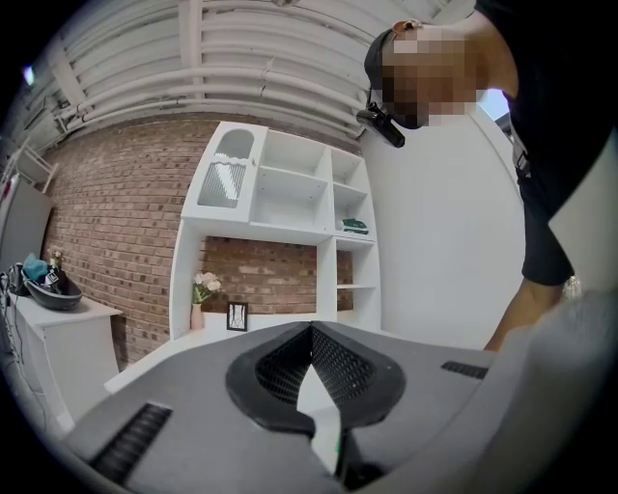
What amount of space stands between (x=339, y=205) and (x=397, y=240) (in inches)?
20.83

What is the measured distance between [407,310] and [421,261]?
357mm

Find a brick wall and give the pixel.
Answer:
[117,223]

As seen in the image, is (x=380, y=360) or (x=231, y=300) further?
(x=231, y=300)

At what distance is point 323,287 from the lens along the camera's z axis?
78.8cm

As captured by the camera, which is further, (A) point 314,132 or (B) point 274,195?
(A) point 314,132

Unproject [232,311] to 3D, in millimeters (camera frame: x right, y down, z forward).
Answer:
(-411, 337, 673)

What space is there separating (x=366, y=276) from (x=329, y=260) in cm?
30.6

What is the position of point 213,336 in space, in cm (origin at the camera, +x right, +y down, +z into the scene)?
(-48.3, 44.7, 58.0)

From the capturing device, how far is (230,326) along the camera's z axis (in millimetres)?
648

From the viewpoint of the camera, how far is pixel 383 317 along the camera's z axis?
3.486 feet

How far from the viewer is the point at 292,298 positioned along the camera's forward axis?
898 mm

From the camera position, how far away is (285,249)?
3.115ft

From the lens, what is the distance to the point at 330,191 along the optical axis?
0.801 metres

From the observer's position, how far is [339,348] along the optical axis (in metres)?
0.069

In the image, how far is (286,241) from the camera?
2.856 feet

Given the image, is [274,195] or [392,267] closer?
[274,195]

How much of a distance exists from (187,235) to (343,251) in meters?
0.984
